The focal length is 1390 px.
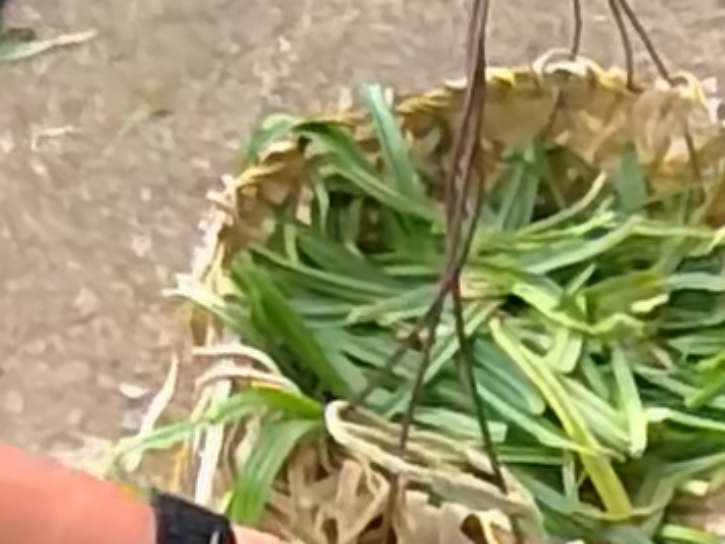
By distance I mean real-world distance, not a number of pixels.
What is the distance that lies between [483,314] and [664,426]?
0.450ft

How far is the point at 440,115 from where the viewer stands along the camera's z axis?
100.5 cm

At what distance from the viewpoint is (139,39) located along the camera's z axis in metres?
1.273

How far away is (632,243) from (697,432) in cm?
16.8

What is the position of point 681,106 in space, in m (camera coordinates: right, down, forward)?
(0.218, -0.113, 0.939)

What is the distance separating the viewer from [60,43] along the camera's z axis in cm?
125.3

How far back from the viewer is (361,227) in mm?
948

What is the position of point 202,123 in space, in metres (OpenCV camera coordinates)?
(-0.130, -0.122, 1.165)

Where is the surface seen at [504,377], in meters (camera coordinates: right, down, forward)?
(0.085, 0.063, 0.823)

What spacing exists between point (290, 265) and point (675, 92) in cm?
28.7

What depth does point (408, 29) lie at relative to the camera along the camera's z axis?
124.7cm

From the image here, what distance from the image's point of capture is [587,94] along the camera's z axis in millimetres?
969

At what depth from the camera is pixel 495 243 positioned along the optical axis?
0.929m

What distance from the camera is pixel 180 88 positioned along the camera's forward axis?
3.945ft

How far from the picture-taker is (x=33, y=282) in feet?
3.431
